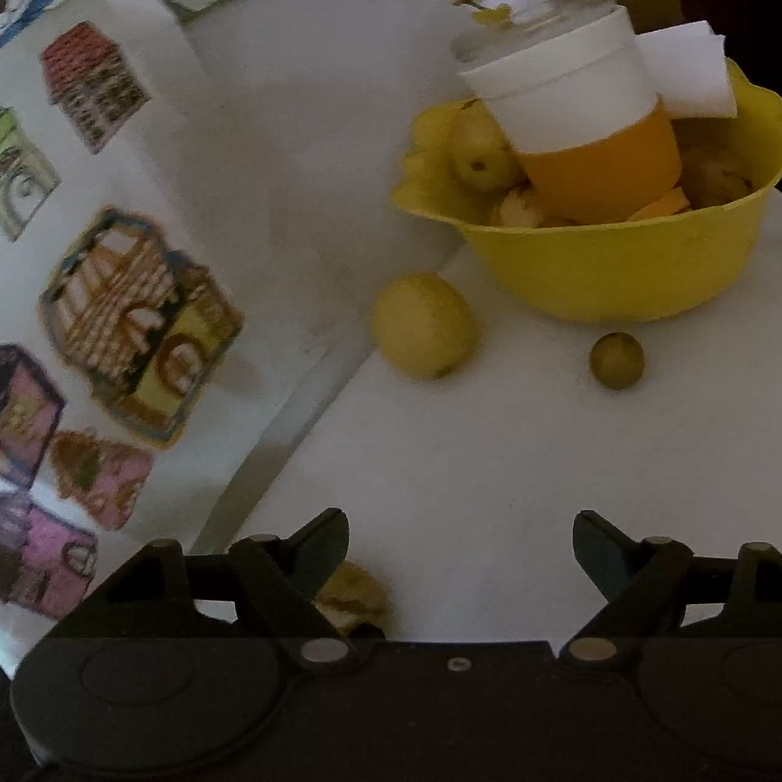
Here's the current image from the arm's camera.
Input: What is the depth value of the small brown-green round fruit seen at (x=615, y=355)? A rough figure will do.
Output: 204mm
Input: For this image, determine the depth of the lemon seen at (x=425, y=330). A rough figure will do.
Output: 231mm
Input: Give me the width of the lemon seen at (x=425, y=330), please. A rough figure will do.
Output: 52mm
